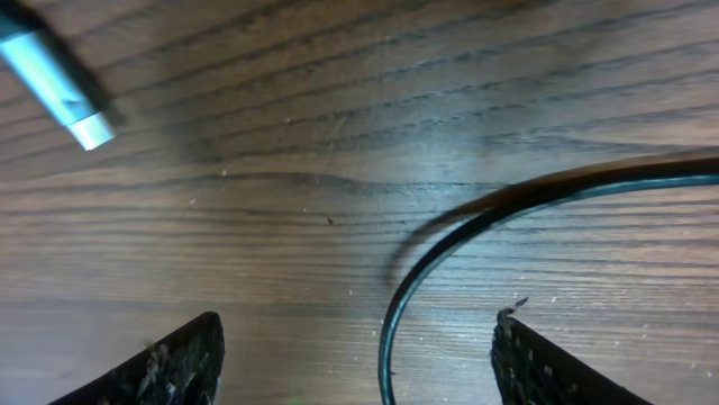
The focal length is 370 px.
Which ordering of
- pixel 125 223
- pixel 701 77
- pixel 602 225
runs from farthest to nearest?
pixel 125 223 > pixel 602 225 > pixel 701 77

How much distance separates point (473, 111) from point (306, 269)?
0.082 metres

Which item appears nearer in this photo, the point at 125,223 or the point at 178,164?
the point at 178,164

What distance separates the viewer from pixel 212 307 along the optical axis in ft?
0.539

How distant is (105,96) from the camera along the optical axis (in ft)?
0.317

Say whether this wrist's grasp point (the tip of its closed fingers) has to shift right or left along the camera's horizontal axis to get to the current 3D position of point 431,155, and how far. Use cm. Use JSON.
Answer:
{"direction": "right", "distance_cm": 1.9}

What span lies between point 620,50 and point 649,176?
0.112ft

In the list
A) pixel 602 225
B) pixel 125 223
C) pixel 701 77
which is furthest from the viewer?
pixel 125 223

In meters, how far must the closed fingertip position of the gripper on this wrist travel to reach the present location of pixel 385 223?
0.034

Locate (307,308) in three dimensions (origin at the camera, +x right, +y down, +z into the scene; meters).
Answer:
(-0.022, 0.044, 0.152)

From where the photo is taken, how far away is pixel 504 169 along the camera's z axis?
0.093 meters

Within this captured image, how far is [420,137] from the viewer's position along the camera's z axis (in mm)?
91

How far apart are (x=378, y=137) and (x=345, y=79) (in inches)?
0.66

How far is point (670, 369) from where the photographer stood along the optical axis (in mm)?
143

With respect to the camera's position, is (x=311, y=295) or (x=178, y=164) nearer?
(x=178, y=164)

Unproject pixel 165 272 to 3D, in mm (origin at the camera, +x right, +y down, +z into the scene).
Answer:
(-81, 29, 150)

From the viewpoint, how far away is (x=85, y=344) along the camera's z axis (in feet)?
0.719

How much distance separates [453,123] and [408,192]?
0.080 feet

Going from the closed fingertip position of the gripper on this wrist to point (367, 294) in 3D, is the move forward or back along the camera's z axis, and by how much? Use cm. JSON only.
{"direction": "forward", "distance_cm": 4.4}

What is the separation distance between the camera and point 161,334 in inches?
7.58

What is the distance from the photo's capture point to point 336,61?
8.1 centimetres

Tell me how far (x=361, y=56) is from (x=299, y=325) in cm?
12.3

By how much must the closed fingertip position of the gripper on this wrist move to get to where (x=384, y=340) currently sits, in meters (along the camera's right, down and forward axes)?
(0.011, 0.022, 0.053)

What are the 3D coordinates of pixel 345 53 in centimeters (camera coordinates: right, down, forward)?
(-0.3, -3.3, 8.0)

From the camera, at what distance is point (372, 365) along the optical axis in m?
0.179
